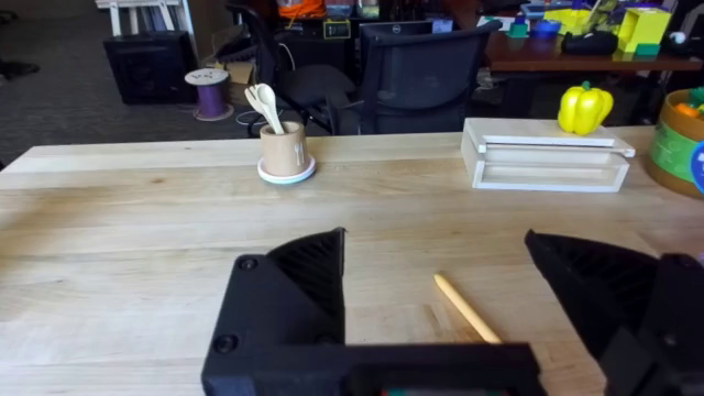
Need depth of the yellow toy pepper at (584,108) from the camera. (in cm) 50.0 centimeters
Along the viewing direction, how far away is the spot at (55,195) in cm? 49.1 centimeters
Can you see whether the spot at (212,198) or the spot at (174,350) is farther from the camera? the spot at (212,198)
